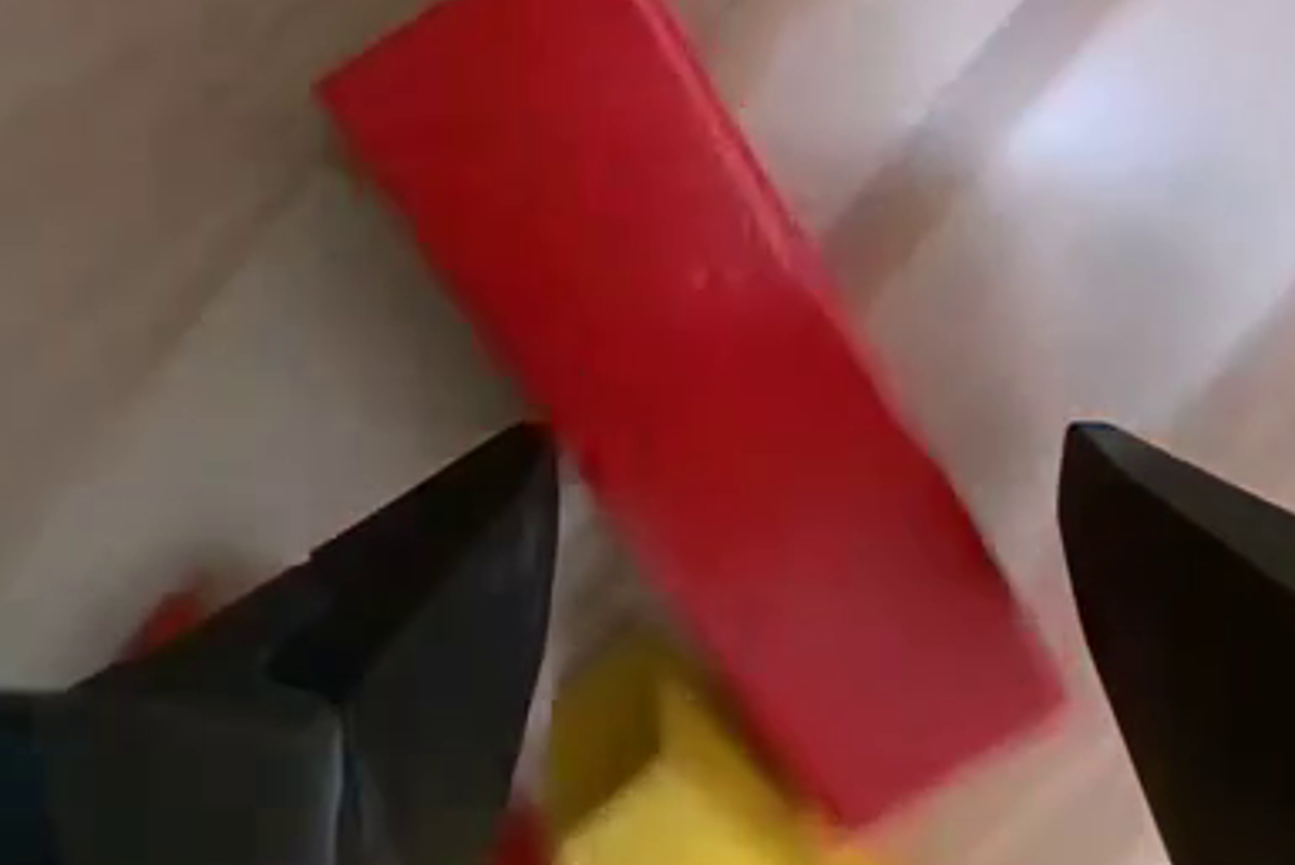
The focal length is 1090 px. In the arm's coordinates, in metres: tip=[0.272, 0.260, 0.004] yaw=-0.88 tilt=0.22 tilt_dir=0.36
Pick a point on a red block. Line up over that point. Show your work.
Red block: pixel (681, 557)
Spot straight below the gripper: (806, 474)
Offset right in the picture ≈ -0.013 m
Offset up in the picture ≈ -0.006 m
Picture right, in the arm's axes = (cos(yaw), sin(yaw)) = (cos(-0.88), sin(-0.88)) = (0.637, -0.771)
Picture up, in the arm's axes = (-sin(yaw), cos(yaw)) = (0.771, 0.637)
Move = offset right · picture right + offset up · picture up = -0.013 · (0.637, -0.771) + (-0.006) · (0.771, 0.637) = (-0.013, 0.006) m
Target = tip + move = (0.272, 0.260) + (-0.013, 0.006) = (0.259, 0.266) m
Length of the move = √((-0.013)² + 0.006²) = 0.014 m
Lined up before moving (within 0.02 m)? 0.014 < 0.02, so yes
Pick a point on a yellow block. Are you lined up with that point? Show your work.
Yellow block: pixel (687, 789)
Spot straight below the gripper: (806, 474)
Offset right in the picture ≈ -0.013 m
Offset up in the picture ≈ -0.025 m
Picture right, in the arm's axes = (cos(yaw), sin(yaw)) = (cos(-0.88), sin(-0.88)) = (0.637, -0.771)
Picture up, in the arm's axes = (-sin(yaw), cos(yaw)) = (0.771, 0.637)
Move = offset right · picture right + offset up · picture up = -0.013 · (0.637, -0.771) + (-0.025) · (0.771, 0.637) = (-0.028, -0.006) m
Target = tip + move = (0.272, 0.260) + (-0.028, -0.006) = (0.244, 0.254) m
Length of the move = √((-0.028)² + (-0.006)²) = 0.029 m
Lined up (within 0.02 m)? 0.029 ≥ 0.02, so no
